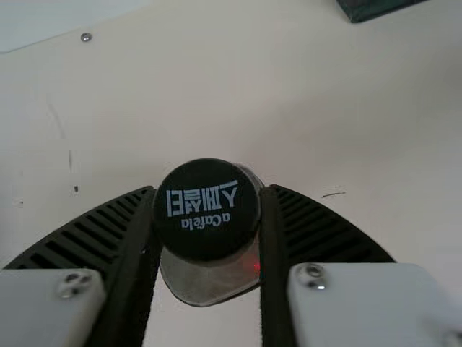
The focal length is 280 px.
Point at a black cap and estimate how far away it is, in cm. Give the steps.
Position in the image: (206, 202)
Edges: (154, 209), (258, 209)
Size in the image = 258 - 154 = 104 px
Physical size ~ 3.9 cm
Distance = focal length * physical size / size in the image = 280 * 3.9 / 104 = 10.5 cm
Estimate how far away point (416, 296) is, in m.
0.063
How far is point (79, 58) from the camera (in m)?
0.345
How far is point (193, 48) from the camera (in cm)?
33.4
